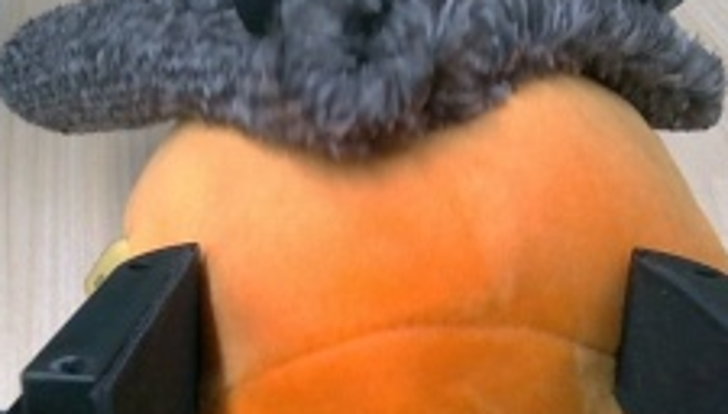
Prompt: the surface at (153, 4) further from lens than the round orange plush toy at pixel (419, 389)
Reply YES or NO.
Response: YES

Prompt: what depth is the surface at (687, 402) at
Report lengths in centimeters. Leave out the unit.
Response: 7.9

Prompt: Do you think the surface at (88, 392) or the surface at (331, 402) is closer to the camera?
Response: surface at (88, 392)

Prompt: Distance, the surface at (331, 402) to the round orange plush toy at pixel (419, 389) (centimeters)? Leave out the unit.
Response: 1.0

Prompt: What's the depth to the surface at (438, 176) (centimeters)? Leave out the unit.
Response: 10.5

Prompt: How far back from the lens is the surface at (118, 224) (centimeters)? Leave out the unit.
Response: 23.3

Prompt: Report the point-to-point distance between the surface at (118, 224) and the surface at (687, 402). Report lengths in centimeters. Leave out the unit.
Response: 19.5

